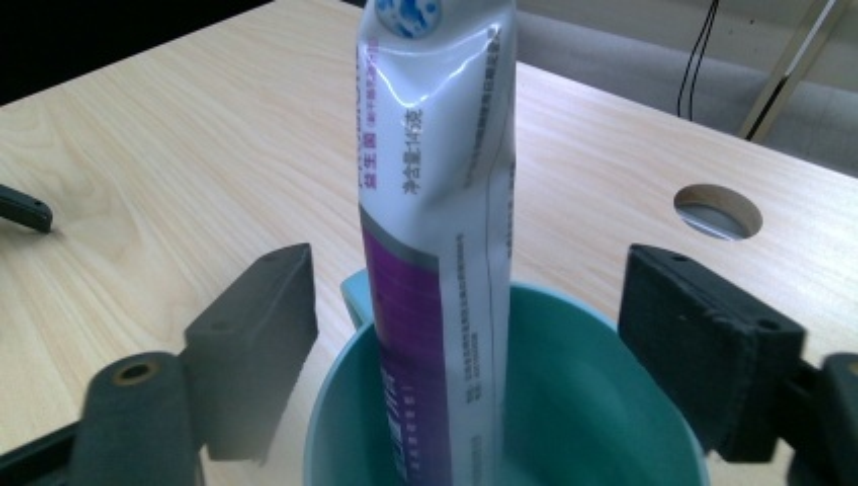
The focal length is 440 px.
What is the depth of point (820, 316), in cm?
22.1
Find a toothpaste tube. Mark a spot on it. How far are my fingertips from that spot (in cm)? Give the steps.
Where the fingertips would meet: at (463, 268), depth ~ 11.2 cm
Toothpaste tube: at (436, 45), depth ~ 8.3 cm
Forward = object depth - fingertip depth = 8.3 - 11.2 = -2.9 cm
Right of the fingertips ~ -0.7 cm
Down from the fingertips ~ -4.4 cm
Total distance = sqrt(forward**2 + right**2 + down**2) = sqrt((-2.9)**2 + (-0.7)**2 + (-4.4)**2) = 5.3 cm
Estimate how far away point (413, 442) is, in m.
0.114
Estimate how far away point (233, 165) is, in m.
0.338
